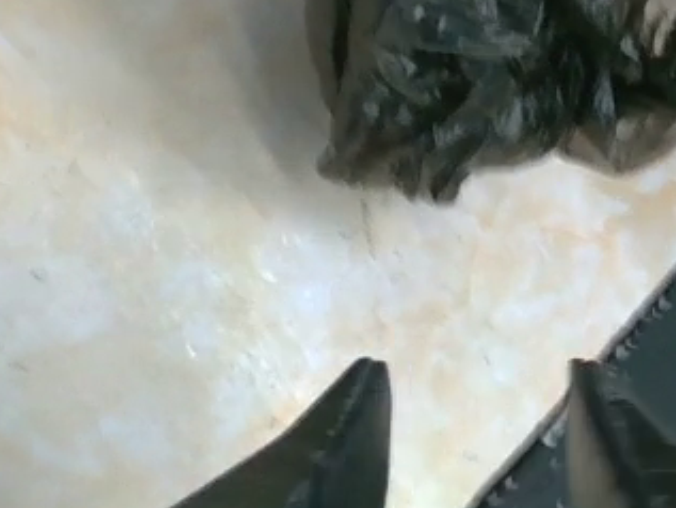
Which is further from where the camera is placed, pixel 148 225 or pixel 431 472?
pixel 431 472

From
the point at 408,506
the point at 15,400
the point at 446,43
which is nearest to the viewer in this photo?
the point at 446,43

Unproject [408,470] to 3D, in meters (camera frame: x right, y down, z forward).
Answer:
(0.022, 0.066, 0.281)

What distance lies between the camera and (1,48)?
0.244 metres

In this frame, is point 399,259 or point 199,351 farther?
point 399,259

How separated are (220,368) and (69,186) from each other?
0.061 metres

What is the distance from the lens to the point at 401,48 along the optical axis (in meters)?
0.198

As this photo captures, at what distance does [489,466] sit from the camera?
294mm

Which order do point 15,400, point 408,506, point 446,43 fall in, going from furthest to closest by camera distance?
point 408,506 → point 15,400 → point 446,43

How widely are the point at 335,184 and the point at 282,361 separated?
0.056m

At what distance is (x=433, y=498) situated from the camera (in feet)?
0.928

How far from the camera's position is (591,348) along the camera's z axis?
0.321 metres

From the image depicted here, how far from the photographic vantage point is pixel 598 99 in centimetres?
19.9

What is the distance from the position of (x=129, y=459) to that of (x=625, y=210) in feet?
0.652

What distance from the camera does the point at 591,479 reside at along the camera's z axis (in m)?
0.112

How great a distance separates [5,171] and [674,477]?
0.192m

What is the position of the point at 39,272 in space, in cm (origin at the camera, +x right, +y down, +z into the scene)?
(-7.2, 0.5, 24.0)

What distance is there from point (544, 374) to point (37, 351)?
0.530ft

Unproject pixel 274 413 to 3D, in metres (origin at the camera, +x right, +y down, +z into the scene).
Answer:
(-0.017, 0.045, 0.263)

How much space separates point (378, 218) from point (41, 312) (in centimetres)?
10.1

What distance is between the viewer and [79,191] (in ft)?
0.812

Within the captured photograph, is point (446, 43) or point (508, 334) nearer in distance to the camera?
point (446, 43)

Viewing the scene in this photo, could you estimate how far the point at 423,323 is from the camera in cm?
29.0
